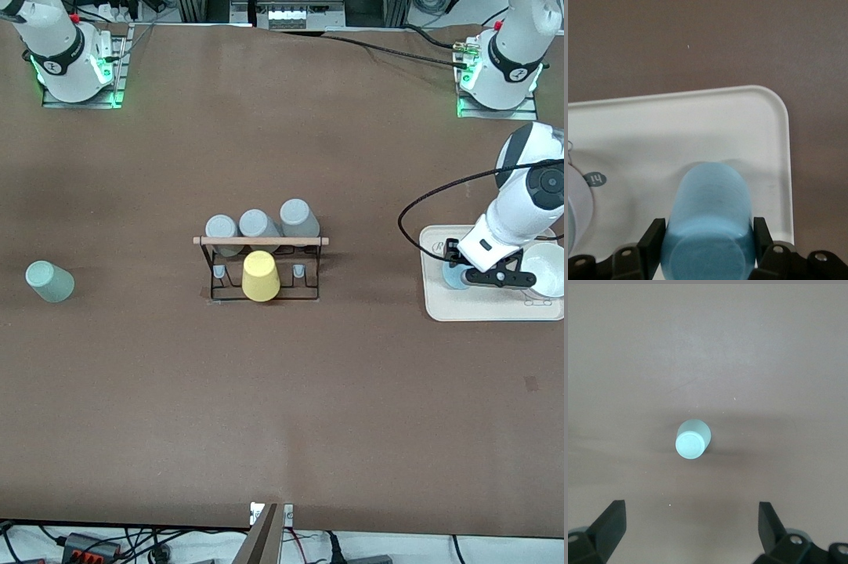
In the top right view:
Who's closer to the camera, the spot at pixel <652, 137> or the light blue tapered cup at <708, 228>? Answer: The light blue tapered cup at <708, 228>.
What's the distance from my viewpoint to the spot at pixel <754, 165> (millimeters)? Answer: 225 millimeters.
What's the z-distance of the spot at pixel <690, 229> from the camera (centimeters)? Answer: 12.5 centimeters.
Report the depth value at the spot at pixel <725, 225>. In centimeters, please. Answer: 12.5 centimeters.
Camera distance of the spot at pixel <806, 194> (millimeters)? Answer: 227 millimeters.
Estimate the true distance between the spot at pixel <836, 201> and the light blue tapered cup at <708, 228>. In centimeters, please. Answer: 16.9 centimeters.
